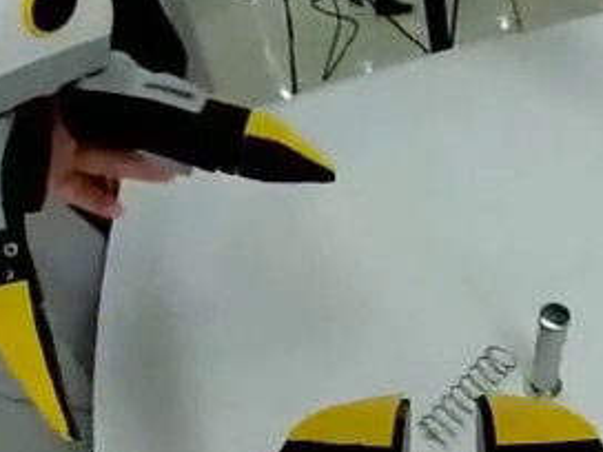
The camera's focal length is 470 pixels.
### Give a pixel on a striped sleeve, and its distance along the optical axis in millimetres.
I can't answer that: there isn't a striped sleeve in the photo.

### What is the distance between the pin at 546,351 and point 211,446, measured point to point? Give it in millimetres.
160 mm

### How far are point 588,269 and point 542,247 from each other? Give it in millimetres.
31 mm

